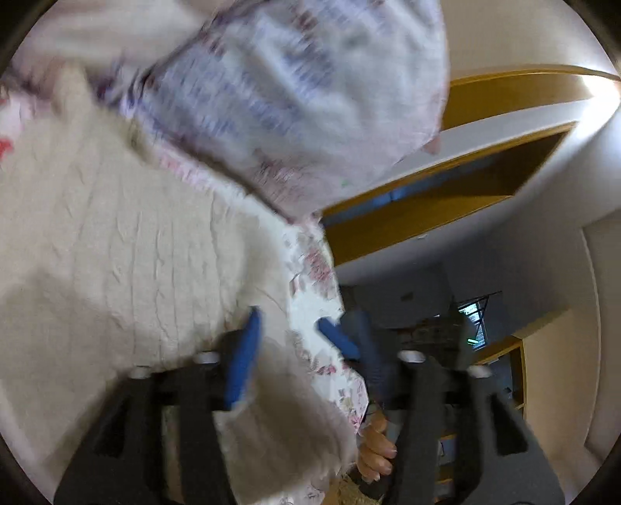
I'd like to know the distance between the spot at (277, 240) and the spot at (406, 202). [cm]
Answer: 140.2 centimeters
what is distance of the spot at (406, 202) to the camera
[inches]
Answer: 60.1 inches
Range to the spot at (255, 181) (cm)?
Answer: 33.8 centimeters
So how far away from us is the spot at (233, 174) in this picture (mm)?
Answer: 309 millimeters
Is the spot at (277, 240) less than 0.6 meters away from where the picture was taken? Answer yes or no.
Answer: yes
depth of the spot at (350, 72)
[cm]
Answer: 21.0 centimeters
